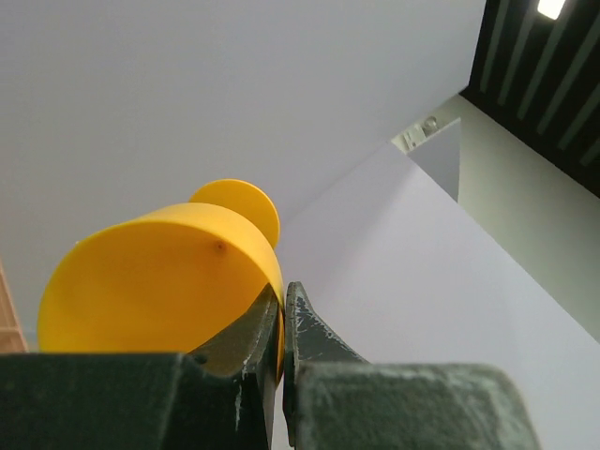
far object the spot at <481, 132> vs the spot at <503, 52> ... the spot at <481, 132>
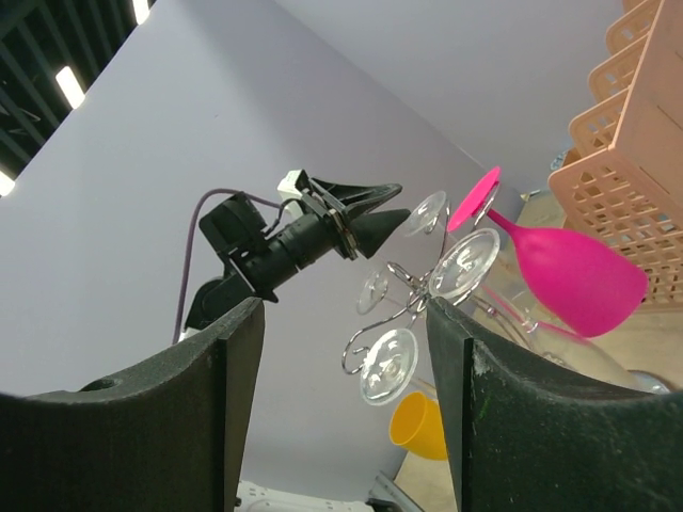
far object the spot at <190, 235> vs the spot at <176, 361> ... the spot at <190, 235>
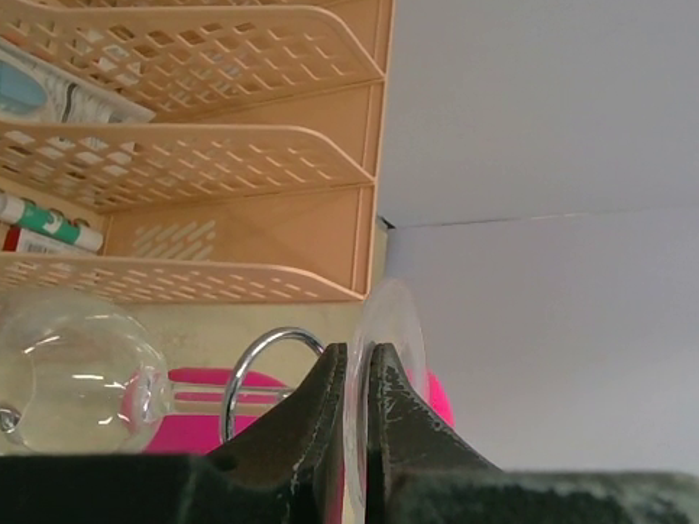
far object the spot at <641, 6> vs the spot at <692, 311> ... the spot at <692, 311>
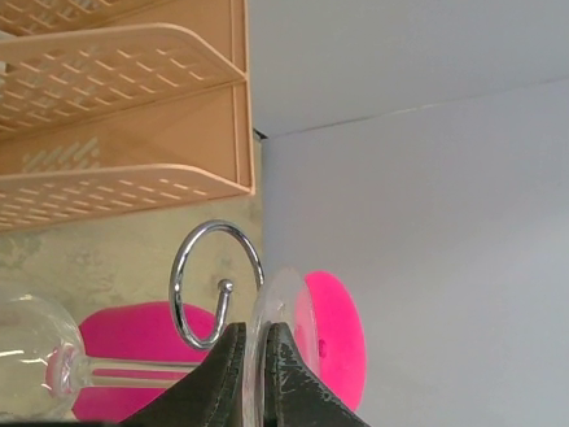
far object the spot at <245, 194> vs the spot at <292, 70> ... the spot at <292, 70>
